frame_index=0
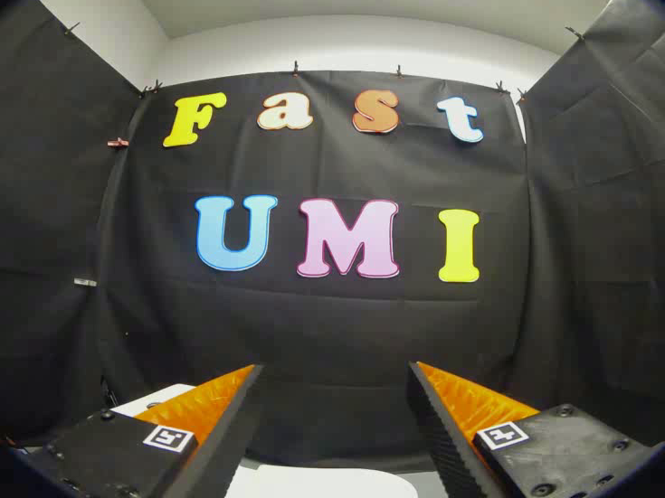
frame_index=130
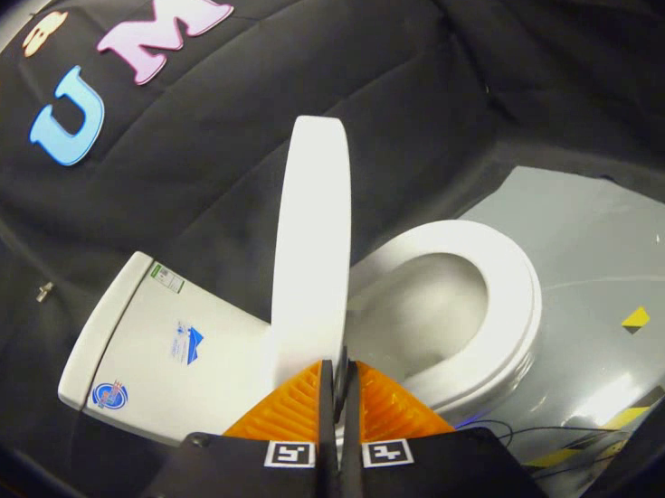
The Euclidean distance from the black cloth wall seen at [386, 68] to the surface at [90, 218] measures 105.2 centimetres.
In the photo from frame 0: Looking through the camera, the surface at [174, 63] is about 144.7 centimetres away.
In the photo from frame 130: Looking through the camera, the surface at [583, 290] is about 41.8 centimetres away.
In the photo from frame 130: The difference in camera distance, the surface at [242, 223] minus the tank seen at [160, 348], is 50.9 centimetres.
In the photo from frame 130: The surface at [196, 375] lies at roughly 35.5 centimetres from the camera.
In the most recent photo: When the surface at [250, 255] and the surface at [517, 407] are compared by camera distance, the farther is the surface at [250, 255].
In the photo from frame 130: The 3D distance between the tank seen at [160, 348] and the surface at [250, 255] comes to 59.0 centimetres.
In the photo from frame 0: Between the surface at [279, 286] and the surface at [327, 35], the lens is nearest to the surface at [279, 286].
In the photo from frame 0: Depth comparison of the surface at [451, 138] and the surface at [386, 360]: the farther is the surface at [451, 138].
